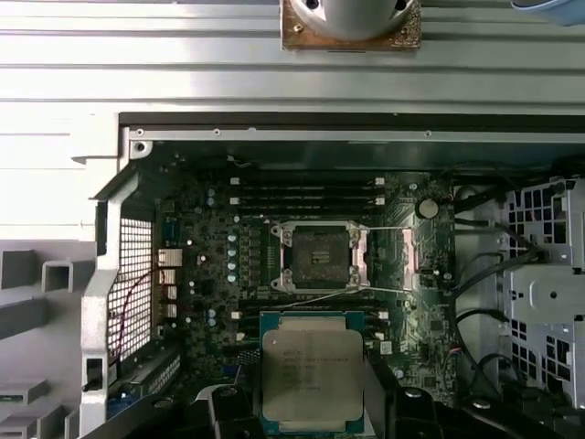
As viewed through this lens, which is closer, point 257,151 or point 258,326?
point 257,151

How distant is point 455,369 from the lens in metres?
0.378

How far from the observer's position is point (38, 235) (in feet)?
1.307

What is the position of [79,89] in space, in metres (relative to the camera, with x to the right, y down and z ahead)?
(-0.240, -0.152, 0.408)

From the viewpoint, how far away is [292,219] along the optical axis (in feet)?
1.250

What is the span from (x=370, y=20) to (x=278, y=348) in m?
0.356

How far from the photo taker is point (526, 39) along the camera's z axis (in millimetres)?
417

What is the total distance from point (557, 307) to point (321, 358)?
0.258m

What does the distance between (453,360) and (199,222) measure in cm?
30.4

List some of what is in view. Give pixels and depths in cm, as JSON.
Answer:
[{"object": "socket", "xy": [320, 259], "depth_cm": 37.9}, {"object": "motherboard", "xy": [211, 275], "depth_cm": 37.8}, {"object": "cpu", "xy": [313, 379], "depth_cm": 15.1}]

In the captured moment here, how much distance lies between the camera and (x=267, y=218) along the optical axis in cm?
38.1

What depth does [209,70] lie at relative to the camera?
1.349 ft

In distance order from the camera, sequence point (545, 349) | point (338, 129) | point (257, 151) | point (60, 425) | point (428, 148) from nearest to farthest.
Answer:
point (338, 129) < point (428, 148) < point (257, 151) < point (545, 349) < point (60, 425)

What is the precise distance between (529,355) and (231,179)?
0.345 m

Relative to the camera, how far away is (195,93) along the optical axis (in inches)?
16.12

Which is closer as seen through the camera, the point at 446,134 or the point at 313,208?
the point at 446,134

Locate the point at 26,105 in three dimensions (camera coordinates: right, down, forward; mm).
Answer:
(-299, -133, 406)

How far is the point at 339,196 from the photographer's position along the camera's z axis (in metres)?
0.382
